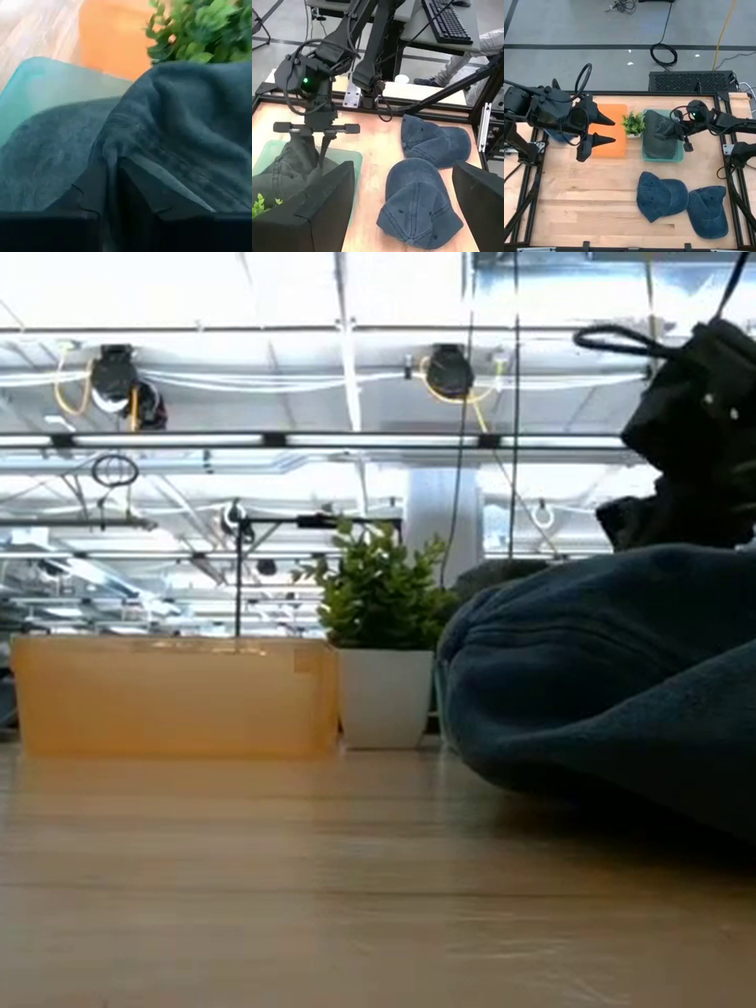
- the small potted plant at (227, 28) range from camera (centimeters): 16.7
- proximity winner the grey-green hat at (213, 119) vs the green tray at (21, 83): grey-green hat
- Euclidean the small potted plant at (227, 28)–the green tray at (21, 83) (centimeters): 21.6
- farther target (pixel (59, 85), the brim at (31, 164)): pixel (59, 85)
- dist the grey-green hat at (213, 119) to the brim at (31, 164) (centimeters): 10.5
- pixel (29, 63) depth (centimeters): 27.8
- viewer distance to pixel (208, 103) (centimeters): 12.3
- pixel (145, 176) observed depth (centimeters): 8.4
